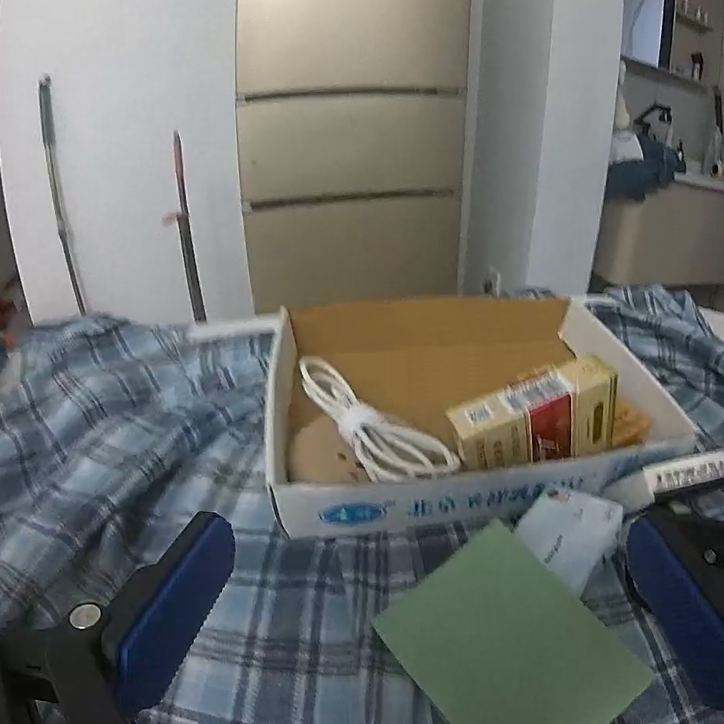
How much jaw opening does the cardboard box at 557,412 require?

45 mm

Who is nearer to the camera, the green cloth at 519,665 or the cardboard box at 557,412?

the green cloth

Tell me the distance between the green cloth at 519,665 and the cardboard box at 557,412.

122 mm

